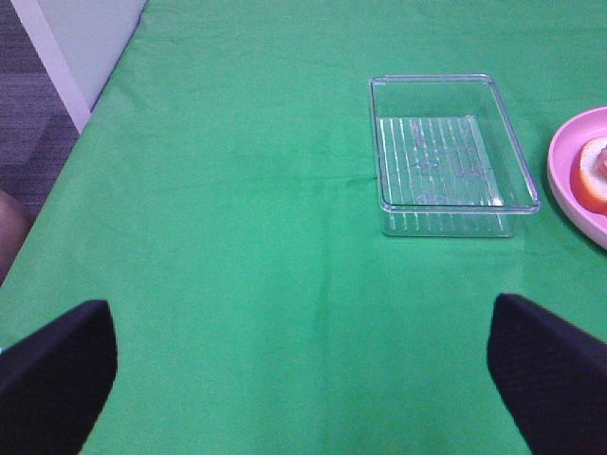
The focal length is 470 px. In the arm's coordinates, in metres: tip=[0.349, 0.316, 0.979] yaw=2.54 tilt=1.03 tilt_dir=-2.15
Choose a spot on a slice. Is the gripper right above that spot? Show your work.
Slice: at (589, 182)
Spot straight below the gripper: below the picture
Error right in the picture ~ 0.268 m
Error up in the picture ~ 0.245 m
Picture right, in the arm's axes = (cos(yaw), sin(yaw)) = (cos(2.54), sin(2.54)) = (-0.824, 0.566)
Picture up, in the arm's axes = (-sin(yaw), cos(yaw)) = (-0.566, -0.824)
Move = error right * picture right + error up * picture up = 0.268 * (-0.824, 0.566) + 0.245 * (-0.566, -0.824) = (-0.360, -0.050) m
Goal = tip + move = (0.349, 0.316) + (-0.360, -0.050) = (-0.011, 0.266) m
Length of the move = sqrt((-0.360)**2 + (-0.050)**2) = 0.363 m
Lined up (within 0.02 m)? 0.363 >= 0.02, so no
